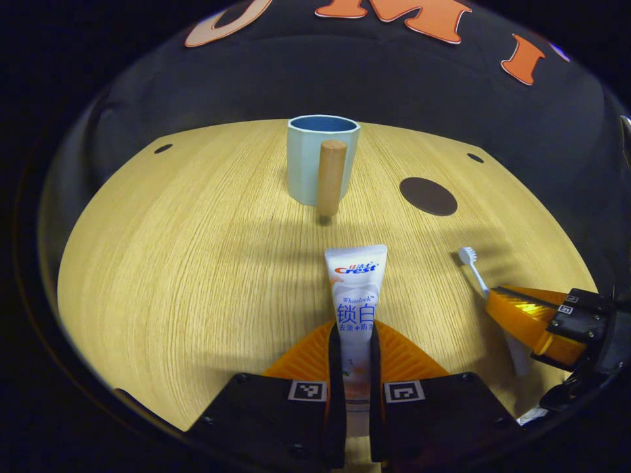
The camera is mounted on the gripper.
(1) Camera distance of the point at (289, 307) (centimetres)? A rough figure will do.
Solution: 18cm
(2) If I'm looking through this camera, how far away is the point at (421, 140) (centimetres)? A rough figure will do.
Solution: 47cm
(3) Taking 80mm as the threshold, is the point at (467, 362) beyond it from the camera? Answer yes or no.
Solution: Yes
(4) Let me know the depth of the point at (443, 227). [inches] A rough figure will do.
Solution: 10in
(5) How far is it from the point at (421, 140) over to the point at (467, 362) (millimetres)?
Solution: 575mm
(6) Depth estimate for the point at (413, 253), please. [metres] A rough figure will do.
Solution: 0.22m
